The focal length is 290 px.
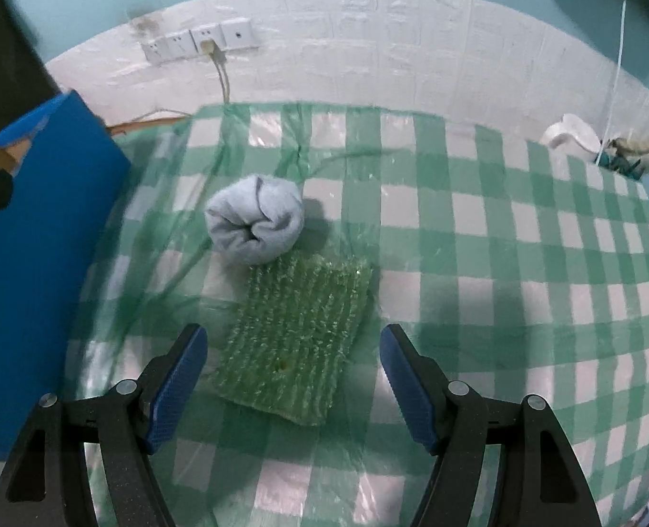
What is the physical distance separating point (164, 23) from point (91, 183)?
0.635 metres

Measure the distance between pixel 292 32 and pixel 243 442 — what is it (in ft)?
2.409

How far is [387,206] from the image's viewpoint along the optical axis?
218 millimetres

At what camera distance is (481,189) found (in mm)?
220

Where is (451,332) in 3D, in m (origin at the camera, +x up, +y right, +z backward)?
(-0.047, 0.088, -0.186)

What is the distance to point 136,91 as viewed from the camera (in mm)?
681

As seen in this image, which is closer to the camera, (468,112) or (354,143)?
(354,143)

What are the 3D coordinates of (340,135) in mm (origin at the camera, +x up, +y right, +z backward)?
(108, 16, -233)

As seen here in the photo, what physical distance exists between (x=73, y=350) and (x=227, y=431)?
0.148 m

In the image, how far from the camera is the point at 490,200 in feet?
0.713

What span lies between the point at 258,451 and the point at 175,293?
11.9 centimetres

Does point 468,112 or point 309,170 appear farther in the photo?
point 468,112

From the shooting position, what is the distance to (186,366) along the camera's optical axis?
0.085m

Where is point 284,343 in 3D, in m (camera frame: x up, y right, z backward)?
(-0.049, -0.024, -0.175)

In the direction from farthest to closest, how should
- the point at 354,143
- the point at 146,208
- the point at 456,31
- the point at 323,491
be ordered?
the point at 456,31, the point at 354,143, the point at 146,208, the point at 323,491

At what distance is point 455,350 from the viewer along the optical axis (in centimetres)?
18.1

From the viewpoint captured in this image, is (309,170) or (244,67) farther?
(244,67)

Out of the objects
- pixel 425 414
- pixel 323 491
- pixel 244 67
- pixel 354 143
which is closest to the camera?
pixel 425 414

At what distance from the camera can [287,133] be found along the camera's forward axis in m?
0.235

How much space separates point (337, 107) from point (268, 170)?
8.8 centimetres

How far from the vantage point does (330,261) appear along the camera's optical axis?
0.658 feet

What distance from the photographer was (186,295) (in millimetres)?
184

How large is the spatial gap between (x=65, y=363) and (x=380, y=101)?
808 mm
